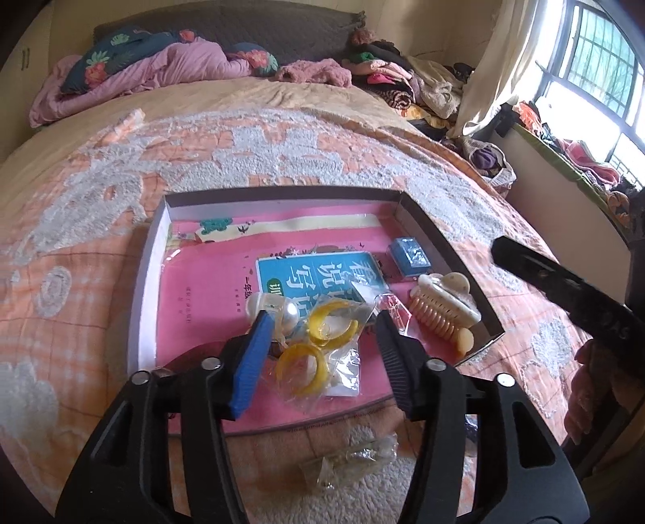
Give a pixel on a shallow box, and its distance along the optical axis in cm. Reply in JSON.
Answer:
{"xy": [149, 258], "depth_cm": 17.5}

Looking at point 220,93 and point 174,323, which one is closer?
point 174,323

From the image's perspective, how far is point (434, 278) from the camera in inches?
8.98

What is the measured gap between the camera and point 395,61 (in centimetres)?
122.7

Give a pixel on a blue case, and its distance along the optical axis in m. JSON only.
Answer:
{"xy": [411, 256], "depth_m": 0.243}

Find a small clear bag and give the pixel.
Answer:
[351,464]

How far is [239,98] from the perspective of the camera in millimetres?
674

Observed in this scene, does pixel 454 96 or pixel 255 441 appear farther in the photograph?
pixel 454 96

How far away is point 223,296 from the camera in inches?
7.74

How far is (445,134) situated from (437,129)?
6.4 centimetres

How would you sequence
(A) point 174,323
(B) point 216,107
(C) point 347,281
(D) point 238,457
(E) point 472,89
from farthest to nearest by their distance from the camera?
(E) point 472,89 → (B) point 216,107 → (C) point 347,281 → (A) point 174,323 → (D) point 238,457

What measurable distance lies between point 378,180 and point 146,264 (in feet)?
1.19

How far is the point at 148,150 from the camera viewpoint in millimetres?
346

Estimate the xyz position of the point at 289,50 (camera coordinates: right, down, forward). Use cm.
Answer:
(-23.0, -146.0, 130.5)

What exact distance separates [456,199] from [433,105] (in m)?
1.30

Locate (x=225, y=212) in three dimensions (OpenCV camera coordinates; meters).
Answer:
(-0.108, -0.049, 0.259)

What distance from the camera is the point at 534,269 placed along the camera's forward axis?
0.10m

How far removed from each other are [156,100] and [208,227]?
0.86 metres

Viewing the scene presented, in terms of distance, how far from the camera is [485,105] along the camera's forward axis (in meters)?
1.14

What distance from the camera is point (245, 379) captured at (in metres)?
0.08
